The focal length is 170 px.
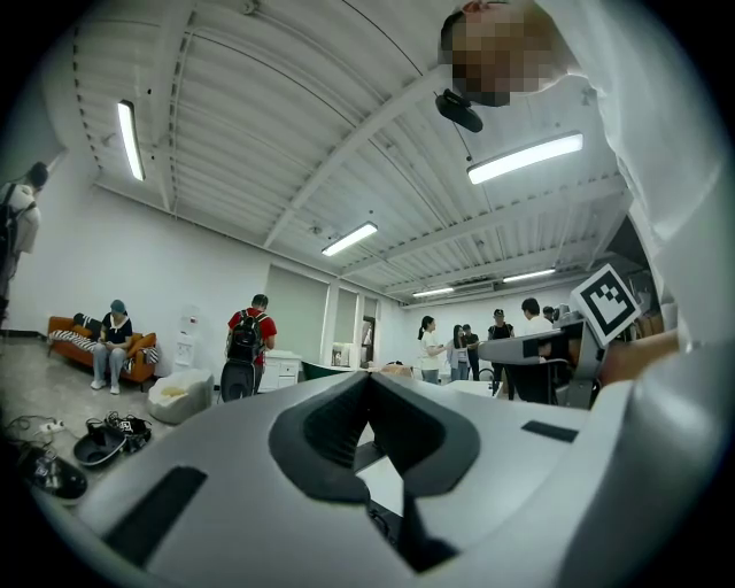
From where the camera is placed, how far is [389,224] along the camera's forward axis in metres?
2.556

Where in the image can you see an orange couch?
[76, 351]

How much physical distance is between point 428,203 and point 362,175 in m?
0.907

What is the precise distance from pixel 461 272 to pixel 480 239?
120.9cm

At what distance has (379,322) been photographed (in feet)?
16.794

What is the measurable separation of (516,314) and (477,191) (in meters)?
3.532

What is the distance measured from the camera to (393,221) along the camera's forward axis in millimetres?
2465

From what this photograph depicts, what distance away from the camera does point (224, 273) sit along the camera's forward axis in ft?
8.450

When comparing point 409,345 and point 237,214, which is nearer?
point 237,214

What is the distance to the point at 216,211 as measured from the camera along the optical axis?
218.0 centimetres

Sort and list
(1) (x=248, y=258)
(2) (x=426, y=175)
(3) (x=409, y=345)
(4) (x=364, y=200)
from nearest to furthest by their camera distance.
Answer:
1. (2) (x=426, y=175)
2. (4) (x=364, y=200)
3. (1) (x=248, y=258)
4. (3) (x=409, y=345)

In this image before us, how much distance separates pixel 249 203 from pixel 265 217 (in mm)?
359

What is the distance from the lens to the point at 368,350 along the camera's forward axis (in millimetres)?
4605

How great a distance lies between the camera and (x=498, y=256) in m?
3.054

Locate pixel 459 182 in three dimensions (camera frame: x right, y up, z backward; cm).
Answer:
(106.4, 127.1, -166.6)

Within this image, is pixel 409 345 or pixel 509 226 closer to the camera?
pixel 509 226

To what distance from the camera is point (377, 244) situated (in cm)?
310.6

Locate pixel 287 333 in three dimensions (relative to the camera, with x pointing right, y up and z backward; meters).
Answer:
(-1.639, -0.858, -3.318)
